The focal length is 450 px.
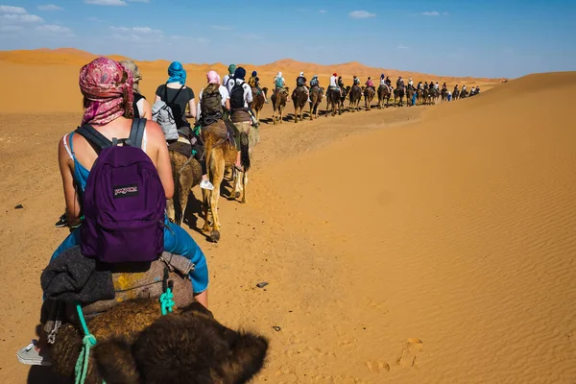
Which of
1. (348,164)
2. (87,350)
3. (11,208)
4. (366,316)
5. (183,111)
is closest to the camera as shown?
(87,350)

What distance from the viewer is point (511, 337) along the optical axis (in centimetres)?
539

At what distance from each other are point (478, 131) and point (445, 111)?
26.6ft

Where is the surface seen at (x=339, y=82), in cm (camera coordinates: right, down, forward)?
(324, -694, 2848)

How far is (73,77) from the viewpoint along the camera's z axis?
34.3 meters

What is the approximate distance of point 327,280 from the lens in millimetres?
6656

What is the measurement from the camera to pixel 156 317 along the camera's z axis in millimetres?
2230

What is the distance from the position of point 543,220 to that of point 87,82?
28.0 feet

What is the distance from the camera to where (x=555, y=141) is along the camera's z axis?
13062mm

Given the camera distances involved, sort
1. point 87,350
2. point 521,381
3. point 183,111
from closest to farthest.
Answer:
point 87,350, point 521,381, point 183,111

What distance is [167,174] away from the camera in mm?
2635

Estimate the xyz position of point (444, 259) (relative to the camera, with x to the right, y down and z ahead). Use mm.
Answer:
(2587, 1122, 7480)

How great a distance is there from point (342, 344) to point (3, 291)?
4.44m

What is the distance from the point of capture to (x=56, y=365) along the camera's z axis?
2.31m

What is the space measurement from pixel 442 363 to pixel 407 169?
8121 millimetres

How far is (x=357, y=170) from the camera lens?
12.7 metres

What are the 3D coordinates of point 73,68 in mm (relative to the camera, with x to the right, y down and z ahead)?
(-18933, -10886, 39812)

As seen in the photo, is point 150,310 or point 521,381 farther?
point 521,381

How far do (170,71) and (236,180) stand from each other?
3.41 metres

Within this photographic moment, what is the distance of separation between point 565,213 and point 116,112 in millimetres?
8798

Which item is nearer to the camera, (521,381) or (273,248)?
(521,381)

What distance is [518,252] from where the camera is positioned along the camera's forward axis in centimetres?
744

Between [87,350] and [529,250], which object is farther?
[529,250]
